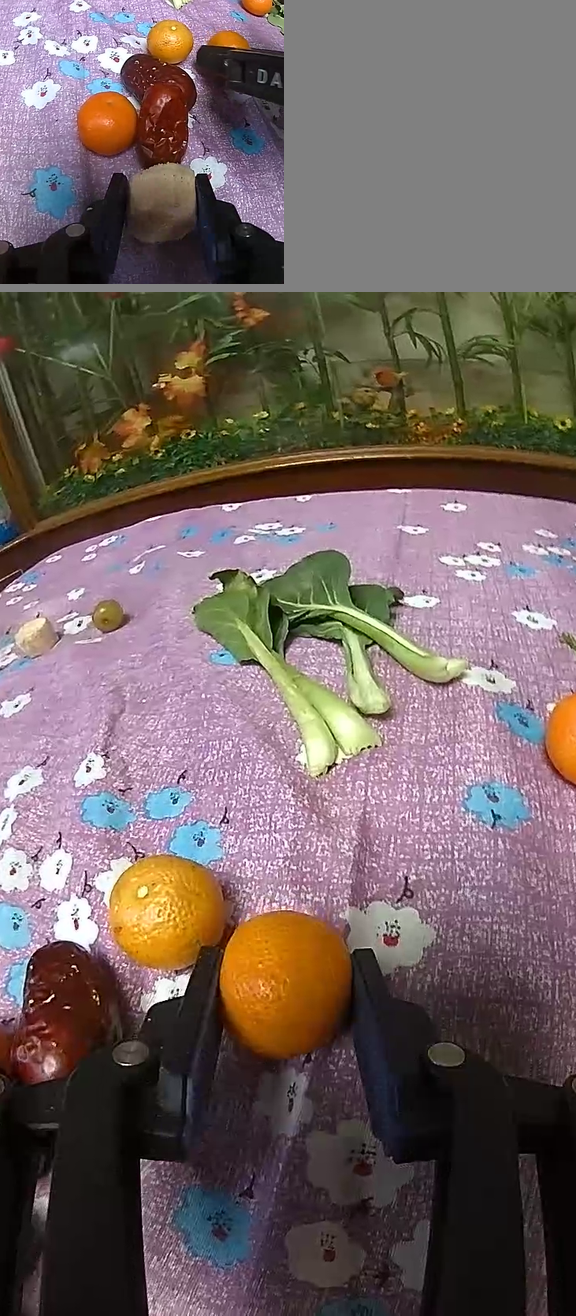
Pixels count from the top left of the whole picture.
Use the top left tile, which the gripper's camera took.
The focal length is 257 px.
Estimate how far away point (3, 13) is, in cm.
19.6
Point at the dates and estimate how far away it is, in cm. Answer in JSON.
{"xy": [163, 121], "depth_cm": 11.9}
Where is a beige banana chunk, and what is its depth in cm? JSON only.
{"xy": [162, 201], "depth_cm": 9.9}
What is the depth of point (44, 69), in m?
0.163
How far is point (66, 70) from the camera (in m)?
0.166
